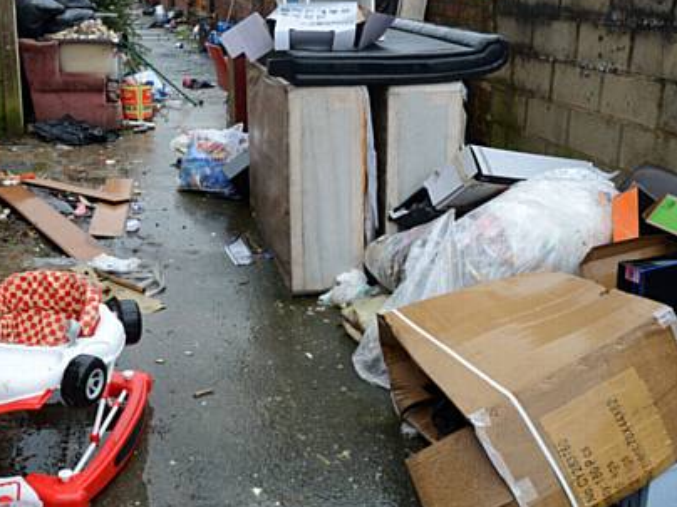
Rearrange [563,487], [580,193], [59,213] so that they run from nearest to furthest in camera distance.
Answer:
[563,487]
[580,193]
[59,213]

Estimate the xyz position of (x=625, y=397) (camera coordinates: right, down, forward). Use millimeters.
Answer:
(907, 455, 2547)

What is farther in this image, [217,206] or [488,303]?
[217,206]

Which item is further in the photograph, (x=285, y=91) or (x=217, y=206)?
(x=217, y=206)

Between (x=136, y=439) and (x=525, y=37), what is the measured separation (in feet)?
11.6

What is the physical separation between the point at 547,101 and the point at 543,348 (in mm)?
2621

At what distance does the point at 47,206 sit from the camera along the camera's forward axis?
574 centimetres

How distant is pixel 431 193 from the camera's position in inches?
169

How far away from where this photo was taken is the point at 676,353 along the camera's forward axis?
2664 mm

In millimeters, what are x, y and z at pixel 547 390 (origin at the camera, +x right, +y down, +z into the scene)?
(638, 420, 2458)

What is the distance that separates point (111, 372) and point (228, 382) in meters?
0.77

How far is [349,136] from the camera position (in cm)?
421

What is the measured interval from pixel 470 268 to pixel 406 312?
2.52 ft

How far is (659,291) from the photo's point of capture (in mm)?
3269

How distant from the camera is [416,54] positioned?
14.0 ft

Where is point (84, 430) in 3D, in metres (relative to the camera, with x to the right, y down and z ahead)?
(-0.99, 0.69, 3.06)

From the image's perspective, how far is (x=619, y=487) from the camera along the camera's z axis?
2484 mm

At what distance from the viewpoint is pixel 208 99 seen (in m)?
10.8

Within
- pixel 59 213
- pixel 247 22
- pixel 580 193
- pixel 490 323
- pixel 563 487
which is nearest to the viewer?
pixel 563 487

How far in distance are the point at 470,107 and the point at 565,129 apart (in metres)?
1.26

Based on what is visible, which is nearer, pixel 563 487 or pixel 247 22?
pixel 563 487

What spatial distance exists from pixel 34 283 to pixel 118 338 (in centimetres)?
37

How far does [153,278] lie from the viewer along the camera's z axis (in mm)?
4561
